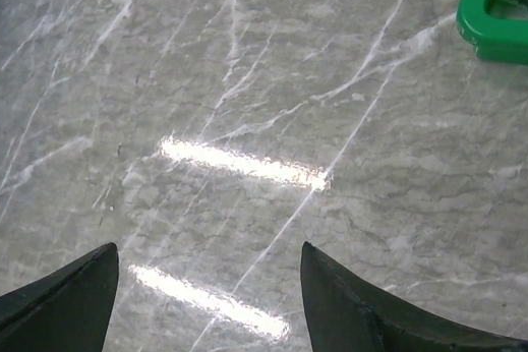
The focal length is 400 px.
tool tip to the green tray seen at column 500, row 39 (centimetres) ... 18.6
